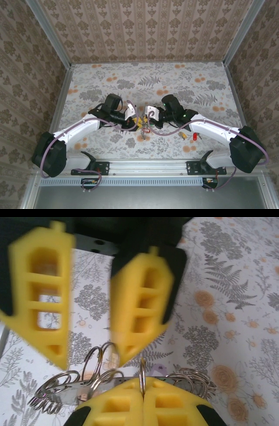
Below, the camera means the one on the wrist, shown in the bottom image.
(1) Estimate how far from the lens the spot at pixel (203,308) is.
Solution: 31.2 centimetres.
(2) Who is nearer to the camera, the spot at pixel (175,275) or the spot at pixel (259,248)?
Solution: The spot at pixel (175,275).
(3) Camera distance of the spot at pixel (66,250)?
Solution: 6.5 centimetres.
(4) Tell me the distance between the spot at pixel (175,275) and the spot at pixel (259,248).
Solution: 48.6 centimetres.
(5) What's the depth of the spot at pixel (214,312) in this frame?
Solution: 30.9 centimetres.
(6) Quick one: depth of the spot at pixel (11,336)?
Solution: 24.0 centimetres.
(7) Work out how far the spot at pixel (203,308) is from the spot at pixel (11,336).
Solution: 31.2 centimetres.
